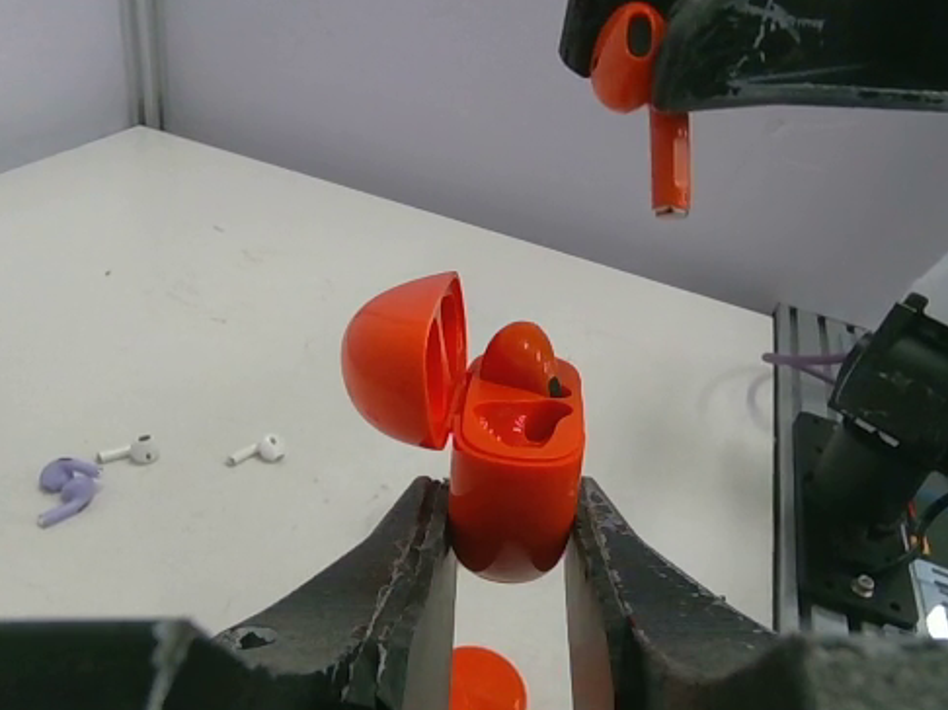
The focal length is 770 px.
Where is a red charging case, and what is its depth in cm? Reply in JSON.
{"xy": [517, 453], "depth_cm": 11.1}
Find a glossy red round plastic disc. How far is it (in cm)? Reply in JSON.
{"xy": [486, 687], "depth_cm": 33.8}
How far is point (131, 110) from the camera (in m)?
0.83
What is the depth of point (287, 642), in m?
0.07
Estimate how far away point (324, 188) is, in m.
0.78
